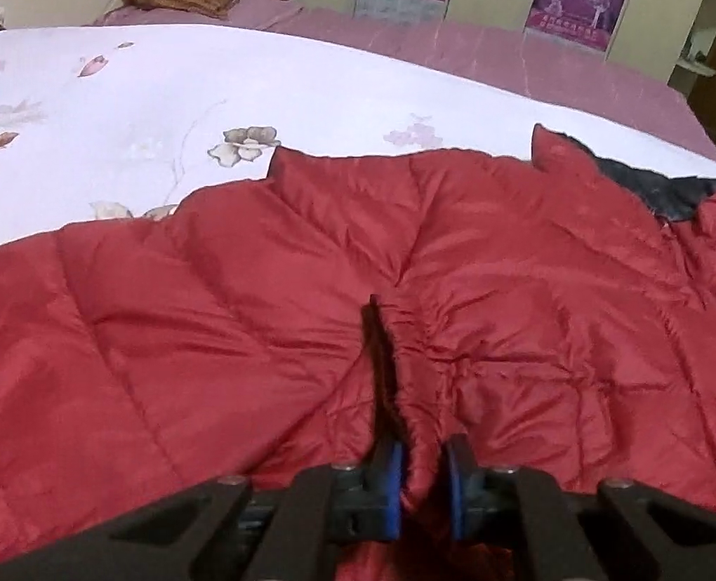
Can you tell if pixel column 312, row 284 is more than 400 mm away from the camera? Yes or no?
no
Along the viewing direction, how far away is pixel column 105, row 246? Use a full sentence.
The image puts pixel column 105, row 246 at a depth of 196 mm.
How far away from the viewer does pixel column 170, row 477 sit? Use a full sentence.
The distance from the camera to pixel column 170, row 477 comes out to 129 mm.
